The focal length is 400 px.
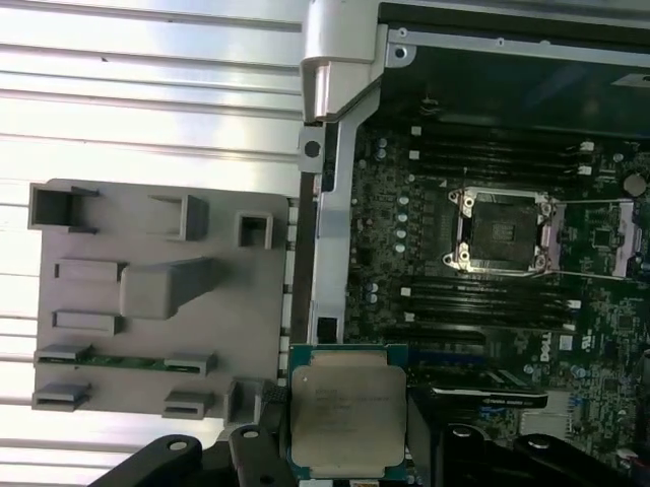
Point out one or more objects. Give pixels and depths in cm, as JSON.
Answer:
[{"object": "dark socket", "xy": [500, 231], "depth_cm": 35.5}, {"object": "grey fixture plate", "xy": [153, 294], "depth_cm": 22.2}, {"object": "cpu", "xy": [347, 411], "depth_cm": 14.5}]

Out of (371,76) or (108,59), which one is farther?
(108,59)

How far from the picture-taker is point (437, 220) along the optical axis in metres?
0.355

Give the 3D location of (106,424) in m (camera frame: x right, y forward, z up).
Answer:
(-0.203, 0.369, -0.163)

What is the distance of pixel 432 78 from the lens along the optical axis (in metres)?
0.260

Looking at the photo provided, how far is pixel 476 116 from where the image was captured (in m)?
0.333

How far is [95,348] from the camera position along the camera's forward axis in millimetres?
359

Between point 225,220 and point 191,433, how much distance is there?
204mm

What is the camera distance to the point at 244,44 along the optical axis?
361mm

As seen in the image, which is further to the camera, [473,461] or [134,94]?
[134,94]

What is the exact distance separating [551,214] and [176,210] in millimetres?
332

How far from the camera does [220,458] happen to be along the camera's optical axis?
0.101 metres

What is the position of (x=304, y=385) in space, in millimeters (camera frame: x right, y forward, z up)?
(-7, 144, -49)

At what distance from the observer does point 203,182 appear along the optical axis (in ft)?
1.190

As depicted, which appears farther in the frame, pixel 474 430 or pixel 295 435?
pixel 295 435

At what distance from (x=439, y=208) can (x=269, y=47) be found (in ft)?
0.692

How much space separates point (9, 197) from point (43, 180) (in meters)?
0.034

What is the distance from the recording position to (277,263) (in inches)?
14.30
